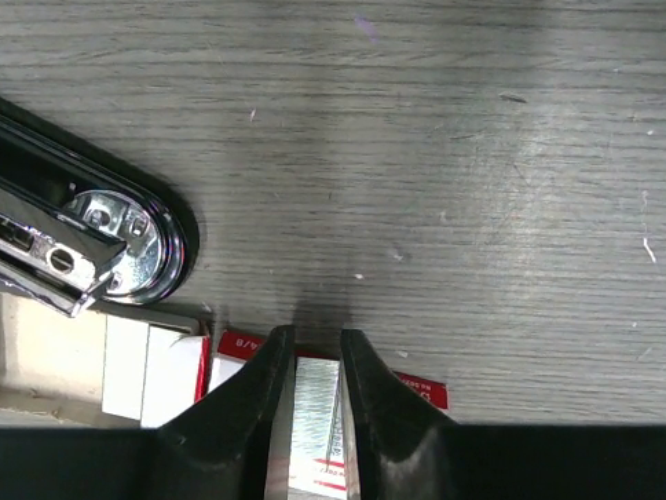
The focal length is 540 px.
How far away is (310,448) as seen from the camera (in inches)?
6.11

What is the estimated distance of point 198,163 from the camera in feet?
0.47

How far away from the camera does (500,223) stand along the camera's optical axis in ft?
0.47

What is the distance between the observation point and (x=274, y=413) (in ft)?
0.28

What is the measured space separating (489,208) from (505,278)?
21 mm

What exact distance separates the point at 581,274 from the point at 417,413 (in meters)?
0.09

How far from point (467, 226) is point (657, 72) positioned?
57 millimetres

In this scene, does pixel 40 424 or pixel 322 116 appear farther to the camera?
pixel 40 424

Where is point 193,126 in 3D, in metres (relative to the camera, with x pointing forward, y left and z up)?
(0.139, 0.036, 0.031)

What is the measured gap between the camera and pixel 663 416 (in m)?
0.16

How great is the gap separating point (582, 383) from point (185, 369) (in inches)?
4.58

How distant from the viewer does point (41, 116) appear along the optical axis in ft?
0.46

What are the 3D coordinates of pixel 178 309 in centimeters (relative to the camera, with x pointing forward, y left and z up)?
(15.6, 4.5, -1.7)

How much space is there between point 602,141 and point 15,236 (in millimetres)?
142

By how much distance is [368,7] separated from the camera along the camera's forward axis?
0.13 meters

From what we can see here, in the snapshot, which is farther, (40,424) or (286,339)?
(40,424)

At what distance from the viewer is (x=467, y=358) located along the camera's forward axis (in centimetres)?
15.7

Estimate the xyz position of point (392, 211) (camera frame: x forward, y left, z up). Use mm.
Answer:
(144, -16, 10)

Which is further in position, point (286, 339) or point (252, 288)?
point (252, 288)

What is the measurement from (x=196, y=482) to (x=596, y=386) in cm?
14.7

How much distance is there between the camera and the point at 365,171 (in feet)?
0.46
